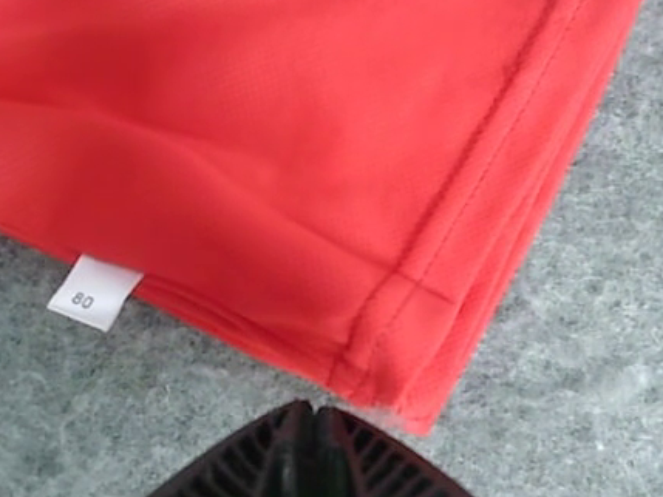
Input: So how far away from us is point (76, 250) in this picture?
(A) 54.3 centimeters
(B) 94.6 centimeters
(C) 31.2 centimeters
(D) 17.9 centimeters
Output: D
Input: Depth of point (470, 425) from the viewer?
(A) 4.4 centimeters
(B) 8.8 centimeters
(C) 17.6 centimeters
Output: C
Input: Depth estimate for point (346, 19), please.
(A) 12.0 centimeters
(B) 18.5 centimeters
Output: B
